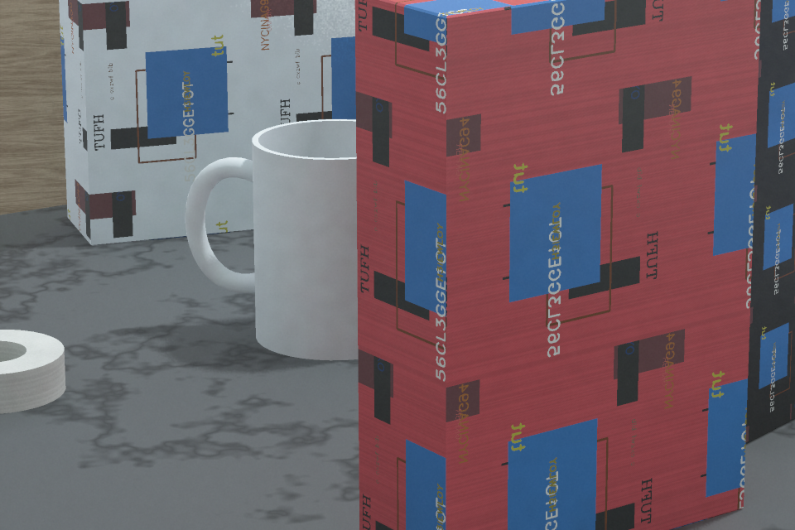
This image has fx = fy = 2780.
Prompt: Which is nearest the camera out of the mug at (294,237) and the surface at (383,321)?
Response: The surface at (383,321) is closer.

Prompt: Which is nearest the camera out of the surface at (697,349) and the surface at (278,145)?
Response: The surface at (697,349) is closer.

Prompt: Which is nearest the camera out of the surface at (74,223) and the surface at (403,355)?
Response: The surface at (403,355) is closer.

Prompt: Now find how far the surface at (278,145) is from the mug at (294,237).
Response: It comes to 2.6 in.

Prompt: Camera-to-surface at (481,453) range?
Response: It's roughly 41.7 in from the lens.

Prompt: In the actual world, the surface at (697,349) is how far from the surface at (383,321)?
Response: It comes to 5.3 in.

